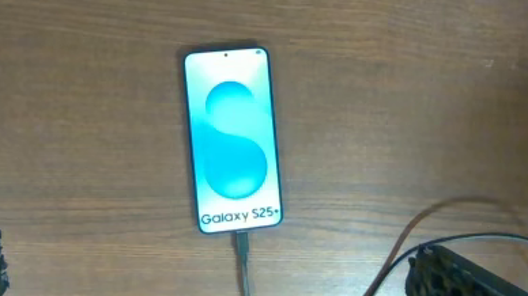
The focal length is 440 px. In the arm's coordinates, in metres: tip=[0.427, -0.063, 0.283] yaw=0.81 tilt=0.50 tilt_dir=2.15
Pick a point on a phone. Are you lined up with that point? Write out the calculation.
Phone: pixel (230, 101)
Where the gripper would land: (170, 157)
Offset right in the picture ≈ 0.051 m
Offset up in the picture ≈ 0.049 m
Picture right, in the arm's axes = (cos(yaw), sin(yaw)) = (cos(0.81), sin(0.81)) = (0.689, 0.724)
Picture up, in the arm's axes = (-sin(yaw), cos(yaw)) = (-0.724, 0.689)
Move = offset right × picture right + offset up × picture up = 0.051 × (0.689, 0.724) + 0.049 × (-0.724, 0.689) = (0.000, 0.071) m
Target = tip + move = (0.427, -0.063) + (0.000, 0.071) = (0.427, 0.008) m
Distance to move = √(0.000² + 0.071²) = 0.071 m
Lined up (within 0.02 m)? 0.071 ≥ 0.02, so no
